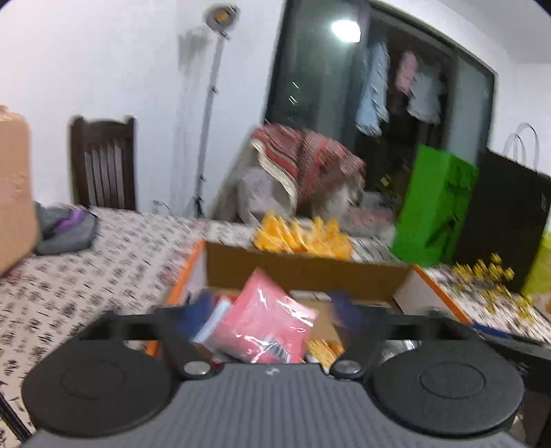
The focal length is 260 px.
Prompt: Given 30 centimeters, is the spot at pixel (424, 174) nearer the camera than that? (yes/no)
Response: no

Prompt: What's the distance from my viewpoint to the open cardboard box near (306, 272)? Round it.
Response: 35 centimeters

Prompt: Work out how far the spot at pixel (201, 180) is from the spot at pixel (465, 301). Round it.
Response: 156 centimeters

